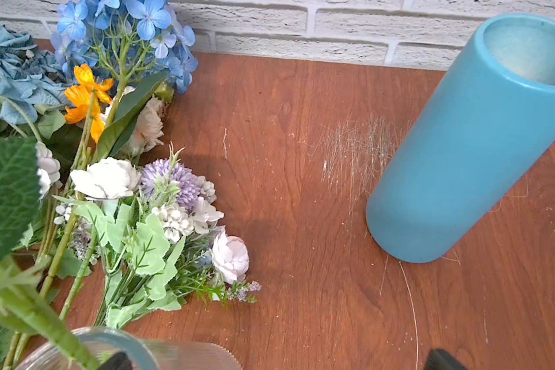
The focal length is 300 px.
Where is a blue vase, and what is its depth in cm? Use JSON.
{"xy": [416, 203], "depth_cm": 25.7}
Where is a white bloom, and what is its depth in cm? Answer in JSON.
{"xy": [109, 180], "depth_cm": 27.1}
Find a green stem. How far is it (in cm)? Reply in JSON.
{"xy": [92, 245], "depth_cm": 30.5}
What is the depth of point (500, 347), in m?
0.293
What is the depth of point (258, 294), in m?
0.321
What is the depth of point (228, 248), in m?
0.275
